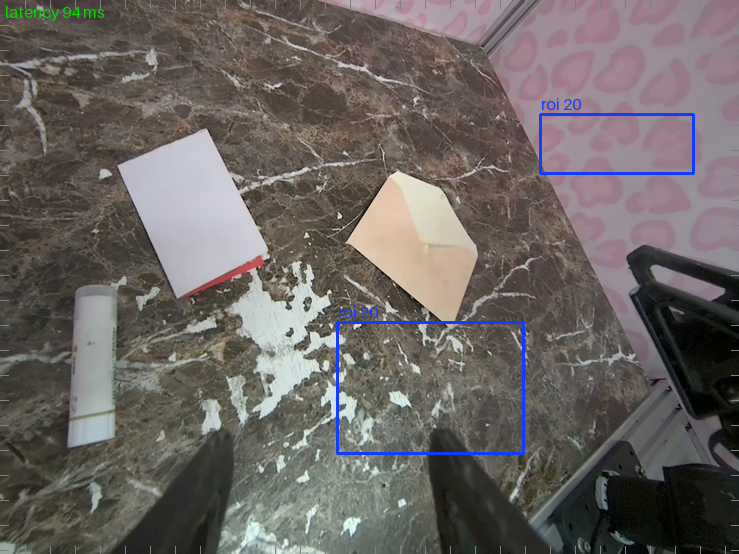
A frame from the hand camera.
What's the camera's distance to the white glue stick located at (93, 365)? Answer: 21.8 centimeters
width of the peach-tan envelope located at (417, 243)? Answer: 15.9 centimeters
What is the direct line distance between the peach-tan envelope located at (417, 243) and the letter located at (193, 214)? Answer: 25.3 centimeters
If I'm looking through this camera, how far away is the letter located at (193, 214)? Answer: 29.3 centimeters
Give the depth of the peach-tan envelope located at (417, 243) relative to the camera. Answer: 40.4 centimeters
